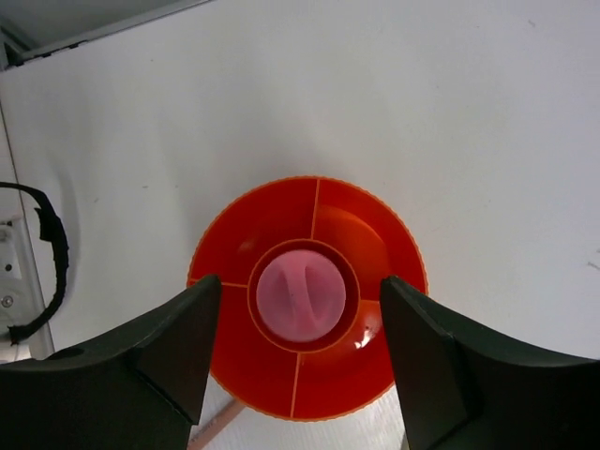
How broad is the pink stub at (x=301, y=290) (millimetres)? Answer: about 42 millimetres
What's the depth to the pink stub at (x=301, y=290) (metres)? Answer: about 0.171 metres
